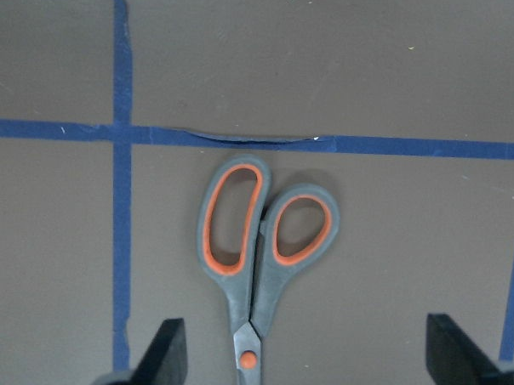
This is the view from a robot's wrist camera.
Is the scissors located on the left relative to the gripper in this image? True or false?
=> true
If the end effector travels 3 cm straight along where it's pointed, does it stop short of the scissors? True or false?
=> true
